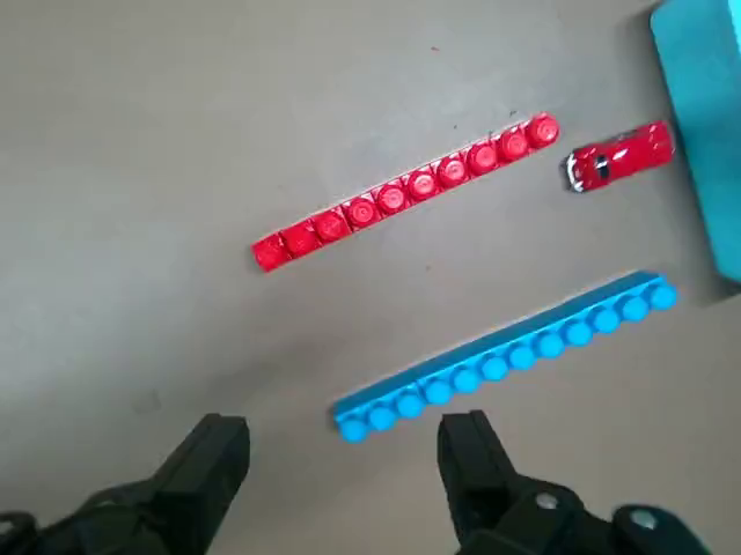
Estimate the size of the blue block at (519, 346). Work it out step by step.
Physical span: about 37.2 cm
Edges: (336, 425), (667, 283)
Span in the image = sqrt((667 - 336)^2 + (425 - 283)^2) = 360 px
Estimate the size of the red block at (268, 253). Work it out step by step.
Physical span: about 3.0 cm
Edges: (256, 260), (284, 246)
Span in the image = sqrt((284 - 256)^2 + (260 - 246)^2) = 31 px
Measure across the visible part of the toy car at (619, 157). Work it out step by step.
Physical span: about 4.0 cm
Edges: (613, 139), (626, 176)
Span in the image = sqrt((626 - 613)^2 + (176 - 139)^2) = 39 px
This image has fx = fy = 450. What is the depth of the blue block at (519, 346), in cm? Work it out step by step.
Depth = focal length * physical span / span in the image = 450 * 37.2 / 360 = 46.5 cm
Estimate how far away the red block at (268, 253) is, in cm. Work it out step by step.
Depth = focal length * physical span / span in the image = 450 * 3.0 / 31 = 43.5 cm
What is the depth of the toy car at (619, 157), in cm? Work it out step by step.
Depth = focal length * physical span / span in the image = 450 * 4.0 / 39 = 46.2 cm
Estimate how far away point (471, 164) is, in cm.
42.0
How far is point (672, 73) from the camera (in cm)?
44.5
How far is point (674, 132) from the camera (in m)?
0.472
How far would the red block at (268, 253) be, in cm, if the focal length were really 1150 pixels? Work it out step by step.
Depth = focal length * physical span / span in the image = 1150 * 3.0 / 31 = 111.3 cm
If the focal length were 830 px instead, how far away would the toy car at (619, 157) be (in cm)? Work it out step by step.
Depth = focal length * physical span / span in the image = 830 * 4.0 / 39 = 85.1 cm
